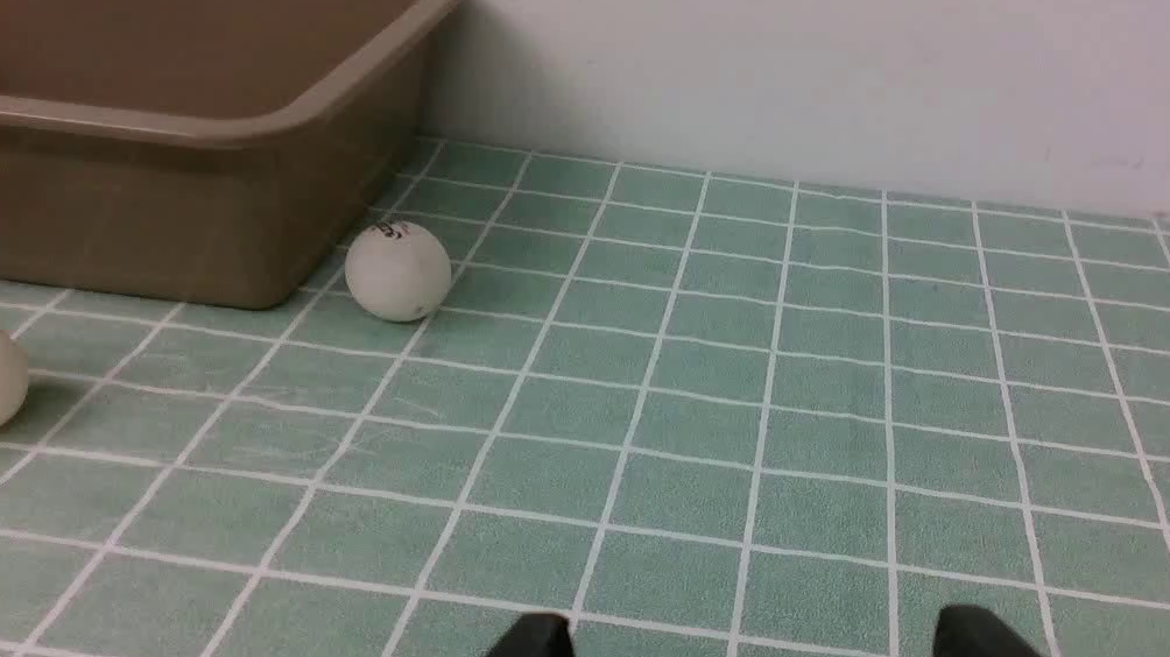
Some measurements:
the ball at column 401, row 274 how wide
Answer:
0.040 m
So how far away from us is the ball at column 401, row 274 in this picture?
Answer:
0.420 m
